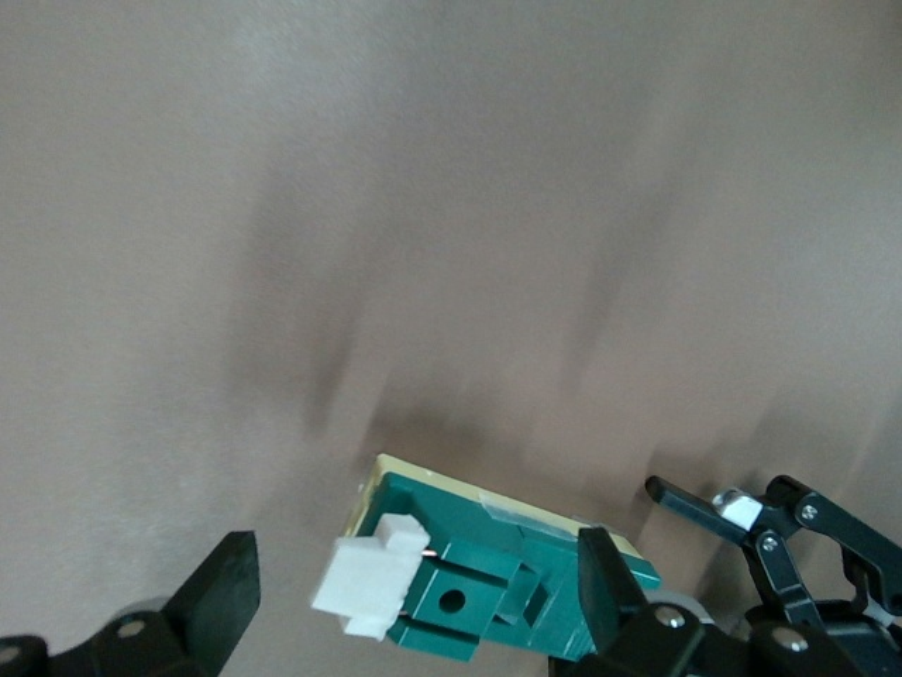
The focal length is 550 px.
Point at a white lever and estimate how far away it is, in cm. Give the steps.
Position in the image: (369, 576)
Endpoints: (343, 633), (395, 513)
Size in pixels = √((395 - 343)² + (633 - 513)²) = 131 px
Actual size ≈ 3.9 cm
Depth = focal length × actual size / size in pixels = 550 × 3.9 / 131 = 16.4 cm
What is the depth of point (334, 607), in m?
0.160
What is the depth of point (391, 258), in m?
0.192
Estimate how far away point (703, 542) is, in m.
0.251
